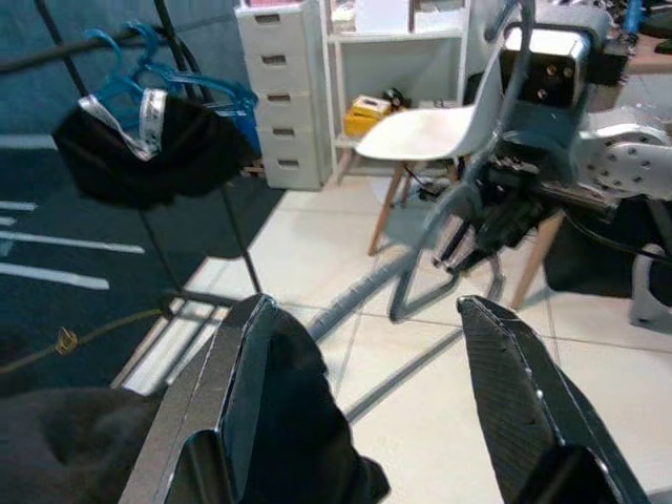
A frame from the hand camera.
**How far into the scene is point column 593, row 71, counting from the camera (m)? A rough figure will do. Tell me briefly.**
The camera is 0.25 m from point column 593, row 71.

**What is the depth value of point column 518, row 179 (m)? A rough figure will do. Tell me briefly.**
It's roughly 0.27 m from the lens.

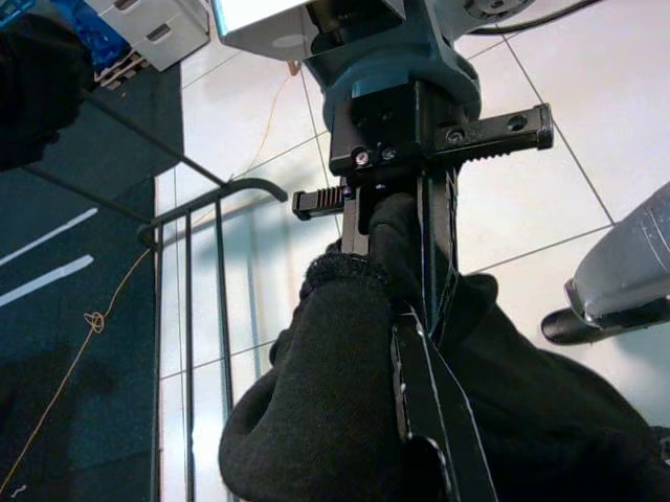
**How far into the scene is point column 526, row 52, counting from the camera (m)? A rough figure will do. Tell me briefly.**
The camera is 1.05 m from point column 526, row 52.

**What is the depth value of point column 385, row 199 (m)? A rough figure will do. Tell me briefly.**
It's roughly 0.15 m from the lens.

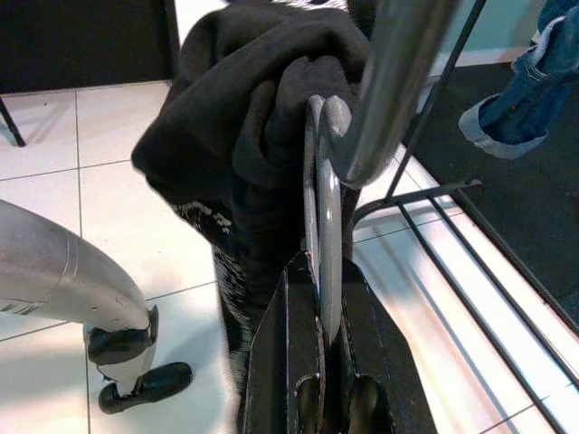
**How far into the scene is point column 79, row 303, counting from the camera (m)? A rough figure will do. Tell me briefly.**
The camera is 0.40 m from point column 79, row 303.

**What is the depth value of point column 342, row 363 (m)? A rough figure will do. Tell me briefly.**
It's roughly 0.07 m from the lens.

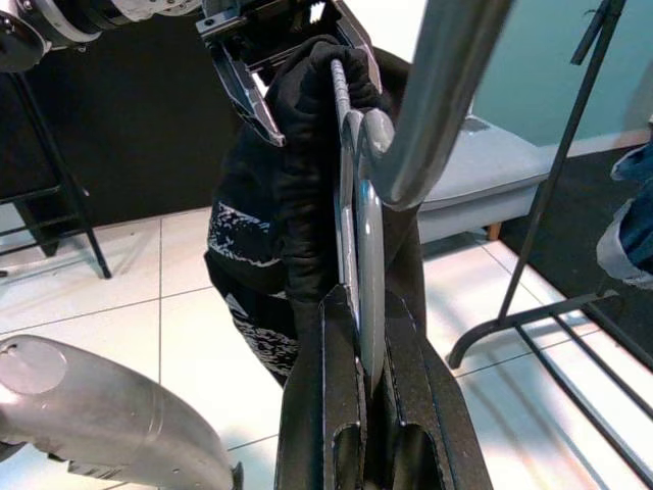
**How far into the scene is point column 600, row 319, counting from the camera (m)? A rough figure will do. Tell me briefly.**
The camera is 1.08 m from point column 600, row 319.

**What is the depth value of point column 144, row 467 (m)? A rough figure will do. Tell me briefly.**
It's roughly 0.40 m from the lens.

